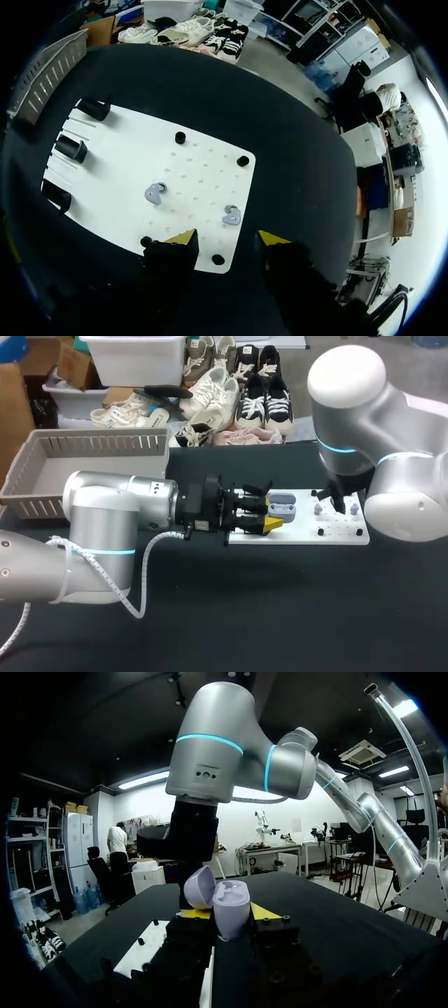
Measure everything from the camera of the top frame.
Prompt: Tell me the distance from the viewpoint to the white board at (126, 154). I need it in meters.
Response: 0.139 m

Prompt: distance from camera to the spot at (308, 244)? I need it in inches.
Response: 8.3 in

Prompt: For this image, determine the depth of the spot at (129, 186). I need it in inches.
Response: 5.3 in

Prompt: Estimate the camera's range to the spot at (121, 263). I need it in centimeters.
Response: 11.8 cm

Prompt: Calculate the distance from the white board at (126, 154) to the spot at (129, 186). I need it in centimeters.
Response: 3.8 cm

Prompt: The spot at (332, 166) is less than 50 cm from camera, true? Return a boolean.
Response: true

